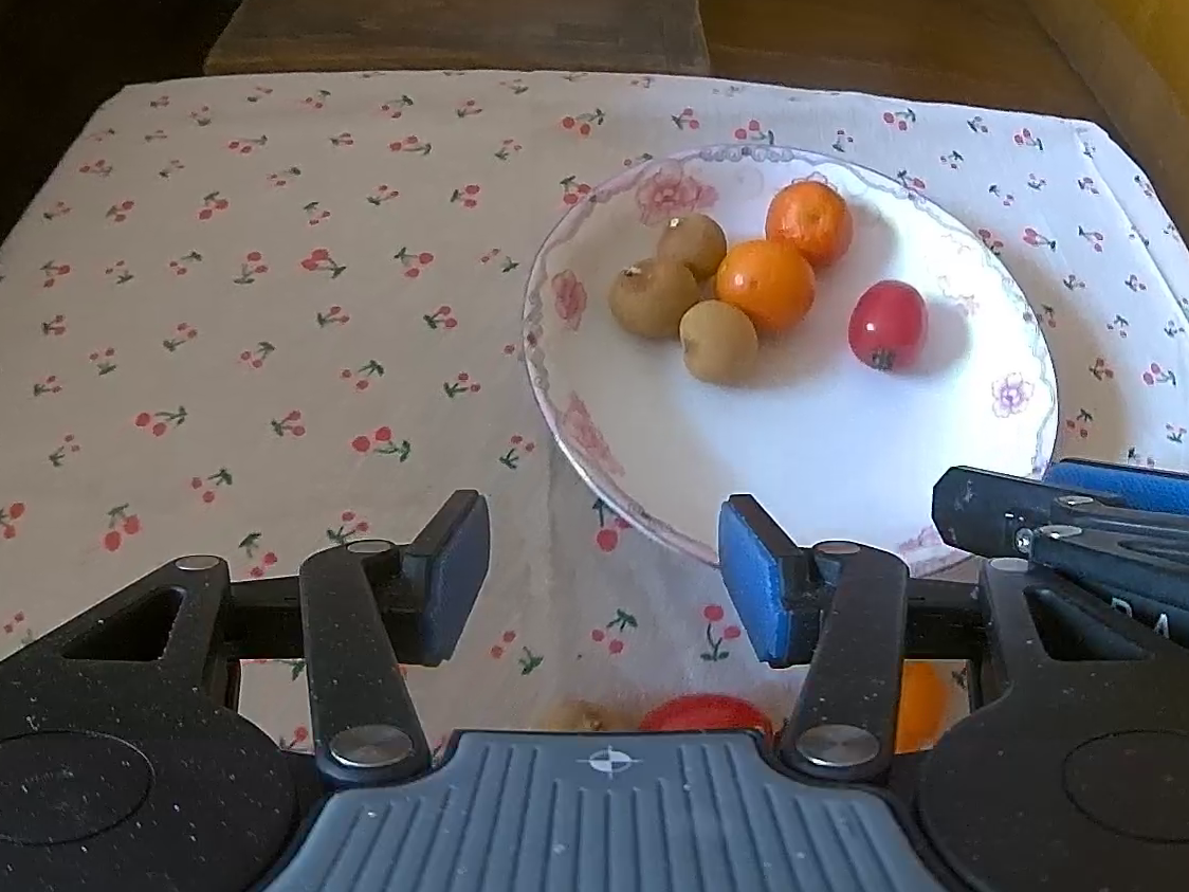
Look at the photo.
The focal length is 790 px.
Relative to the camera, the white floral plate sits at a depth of 25.9 cm.
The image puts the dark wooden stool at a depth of 41.6 cm.
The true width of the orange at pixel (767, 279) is 3.5 cm.
